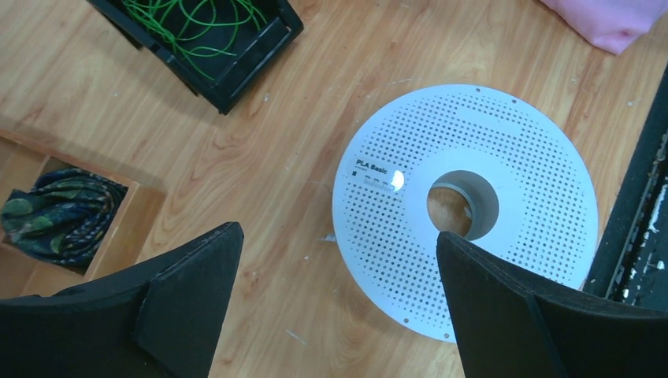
Assuming the fingertips can cover 270 mm in a straight line, is the wooden compartment tray at [31, 276] close enough for them to reach? Write 1 for yes and 0 for no.
0
Which direction, right or left, gets the wooden compartment tray at [31, 276] over to the white perforated spool at [458, 127]?
Right.
is the robot hand on the right or left of the pink cloth at [610, 21] in this shot?
Left.
